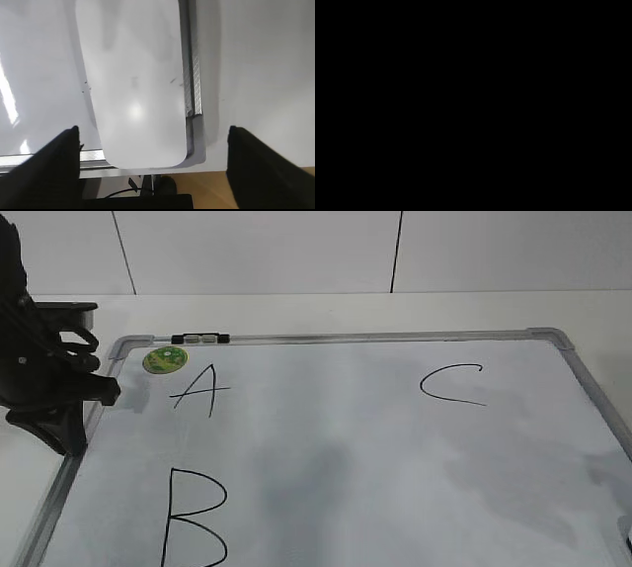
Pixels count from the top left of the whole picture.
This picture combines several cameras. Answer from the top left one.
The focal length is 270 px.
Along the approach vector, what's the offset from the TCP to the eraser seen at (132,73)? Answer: Close to 5.8 cm.
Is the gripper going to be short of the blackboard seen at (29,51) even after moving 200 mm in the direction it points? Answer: no
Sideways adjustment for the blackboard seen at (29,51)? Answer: That's 8.9 cm left.
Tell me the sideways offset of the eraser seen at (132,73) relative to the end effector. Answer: 1.1 cm left, more or less.
